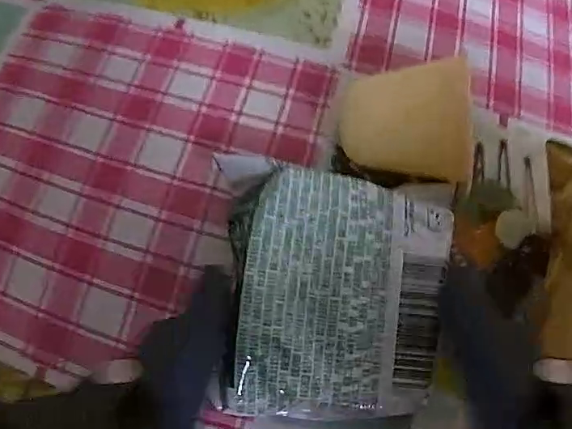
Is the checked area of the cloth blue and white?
No, the checked area is pinkish-red and white.
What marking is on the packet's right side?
A barcode of black stripes
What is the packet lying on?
A tablecloth
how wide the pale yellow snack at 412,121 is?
4 centimeters
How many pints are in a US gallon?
There are 8 US pints in a US gallon.
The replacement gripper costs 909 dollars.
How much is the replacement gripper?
909 dollars
